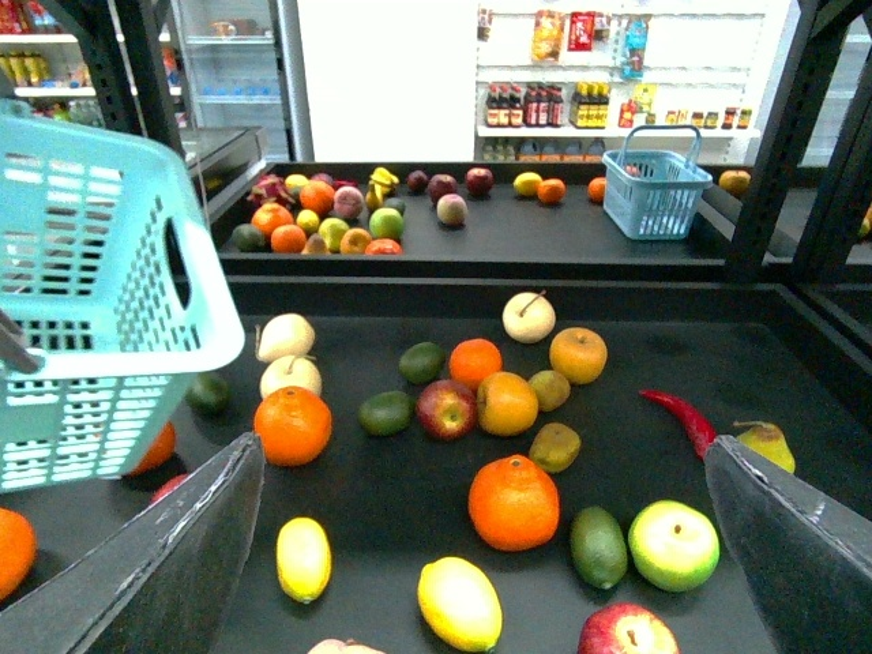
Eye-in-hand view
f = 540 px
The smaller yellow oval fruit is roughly 5.6 centimeters across.
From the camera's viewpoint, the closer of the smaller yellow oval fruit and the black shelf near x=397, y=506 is the smaller yellow oval fruit.
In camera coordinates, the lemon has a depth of 48.8 centimeters.
